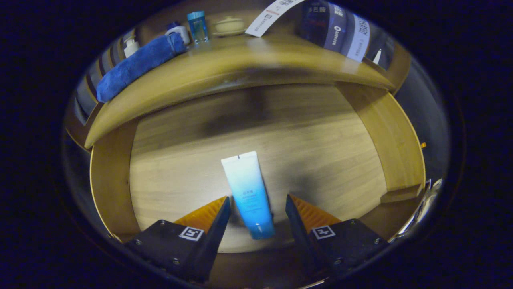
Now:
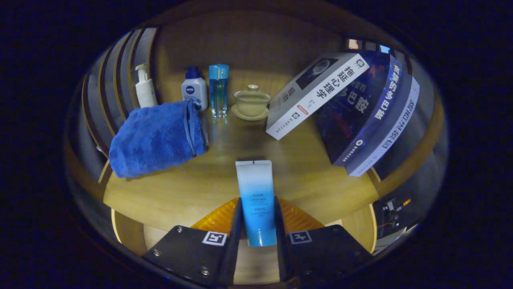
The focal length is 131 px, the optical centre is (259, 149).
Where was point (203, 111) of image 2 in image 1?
[186, 44]
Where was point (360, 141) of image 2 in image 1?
[338, 27]
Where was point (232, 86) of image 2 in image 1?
[210, 24]
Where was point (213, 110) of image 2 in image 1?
[195, 40]
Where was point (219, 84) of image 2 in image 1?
[197, 20]
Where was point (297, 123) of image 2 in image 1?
[272, 21]
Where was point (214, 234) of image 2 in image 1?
on the gripper
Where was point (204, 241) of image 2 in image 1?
on the gripper
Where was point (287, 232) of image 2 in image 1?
on the gripper
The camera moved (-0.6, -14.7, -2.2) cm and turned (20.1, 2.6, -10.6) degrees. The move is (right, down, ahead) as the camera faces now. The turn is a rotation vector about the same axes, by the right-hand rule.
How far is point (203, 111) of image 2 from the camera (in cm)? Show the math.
In image 1: (186, 44)
Lens distortion: too large to triangulate
Depth: about 29.8 cm
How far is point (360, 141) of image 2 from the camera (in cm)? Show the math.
In image 1: (338, 27)
Lens distortion: too large to triangulate
Depth: about 16.6 cm
